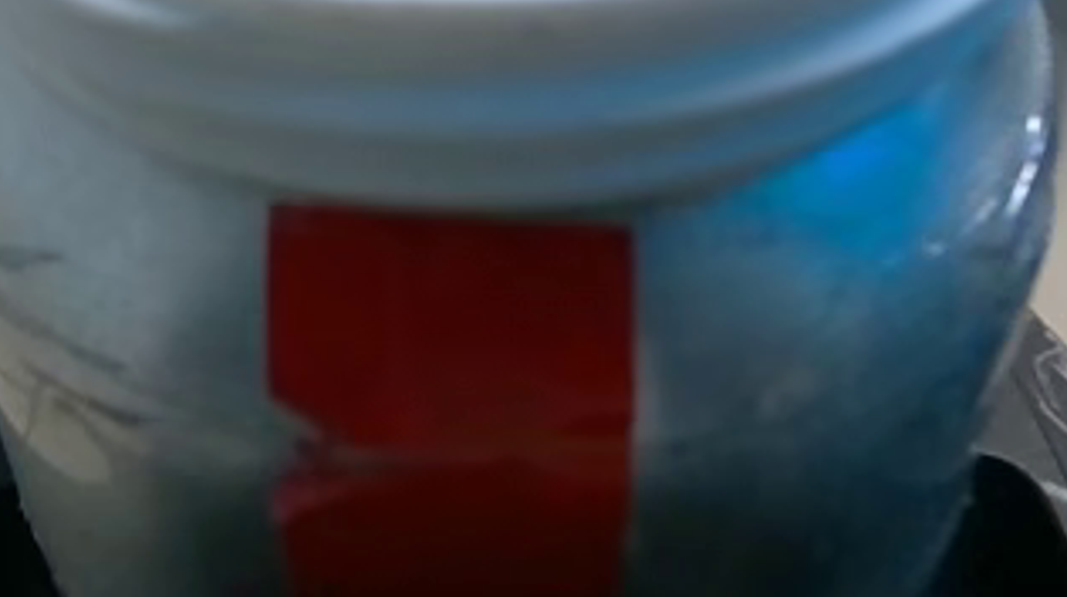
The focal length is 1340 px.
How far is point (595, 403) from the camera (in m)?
0.059
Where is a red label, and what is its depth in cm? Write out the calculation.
Pixel: (447, 352)
Endpoints: (305, 416), (629, 416)
Size in pixels = 629 − 305 = 324 px
Actual size ≈ 1.5 cm
Depth = focal length × actual size ÷ size in pixels = 1340 × 1.5 ÷ 324 = 6.2 cm
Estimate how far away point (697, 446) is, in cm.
6.0
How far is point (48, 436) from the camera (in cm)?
7.0
